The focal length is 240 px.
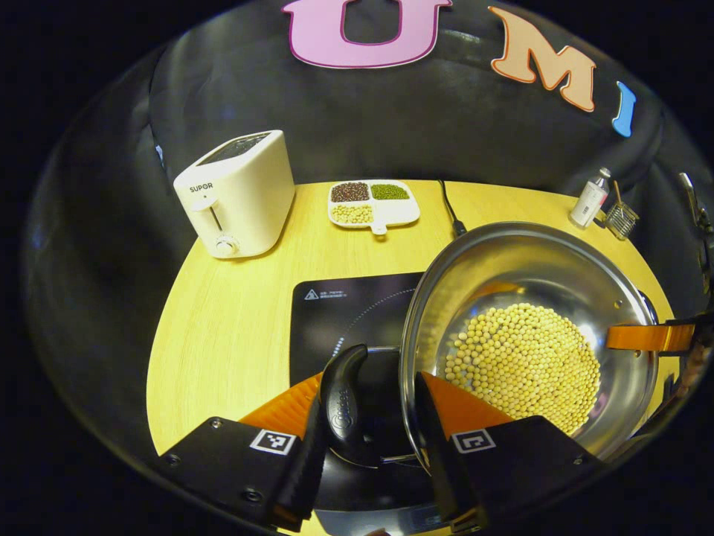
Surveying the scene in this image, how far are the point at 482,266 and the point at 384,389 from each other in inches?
5.41

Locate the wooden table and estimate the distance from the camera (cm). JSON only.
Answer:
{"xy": [225, 327], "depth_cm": 25.4}

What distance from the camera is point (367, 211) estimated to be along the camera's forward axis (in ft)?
1.251

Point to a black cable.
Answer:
(450, 208)

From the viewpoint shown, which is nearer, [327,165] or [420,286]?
[420,286]

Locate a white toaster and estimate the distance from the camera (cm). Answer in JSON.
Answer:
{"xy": [236, 193], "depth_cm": 24.9}

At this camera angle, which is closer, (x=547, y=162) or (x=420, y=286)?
(x=420, y=286)

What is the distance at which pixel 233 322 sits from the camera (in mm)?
259

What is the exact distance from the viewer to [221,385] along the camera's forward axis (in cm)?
20.2

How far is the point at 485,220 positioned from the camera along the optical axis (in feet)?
1.255

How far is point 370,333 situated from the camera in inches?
7.83

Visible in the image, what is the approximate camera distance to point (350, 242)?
35.0 cm

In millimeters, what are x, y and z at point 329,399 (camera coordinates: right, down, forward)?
(-15, 74, 101)

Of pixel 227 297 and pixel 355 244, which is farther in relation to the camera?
pixel 355 244

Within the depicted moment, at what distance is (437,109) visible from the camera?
342mm

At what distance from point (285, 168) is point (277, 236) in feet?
0.491

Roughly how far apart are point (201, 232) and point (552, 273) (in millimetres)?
433

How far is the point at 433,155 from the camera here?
43.6 centimetres

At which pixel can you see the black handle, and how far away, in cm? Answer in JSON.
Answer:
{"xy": [344, 394], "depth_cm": 10.4}

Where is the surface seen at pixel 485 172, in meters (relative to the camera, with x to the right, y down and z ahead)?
(0.295, -0.257, 0.456)

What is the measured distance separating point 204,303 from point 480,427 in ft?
1.105

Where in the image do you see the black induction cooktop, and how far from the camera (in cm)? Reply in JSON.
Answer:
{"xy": [344, 313], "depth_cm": 21.6}

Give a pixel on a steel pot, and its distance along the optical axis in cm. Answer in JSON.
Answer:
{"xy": [530, 260], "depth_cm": 18.3}
